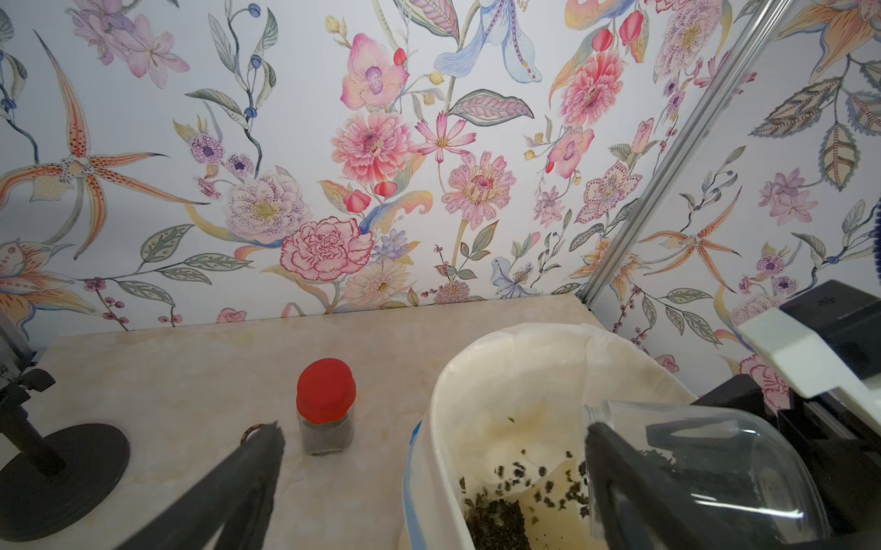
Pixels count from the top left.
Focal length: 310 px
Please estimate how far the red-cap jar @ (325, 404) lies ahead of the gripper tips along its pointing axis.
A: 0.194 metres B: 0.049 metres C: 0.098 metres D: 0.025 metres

A: 0.194 metres

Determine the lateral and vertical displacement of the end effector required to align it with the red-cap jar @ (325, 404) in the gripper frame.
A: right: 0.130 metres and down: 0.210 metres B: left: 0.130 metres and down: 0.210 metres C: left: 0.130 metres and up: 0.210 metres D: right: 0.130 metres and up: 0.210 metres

B: left: 0.130 metres and down: 0.210 metres

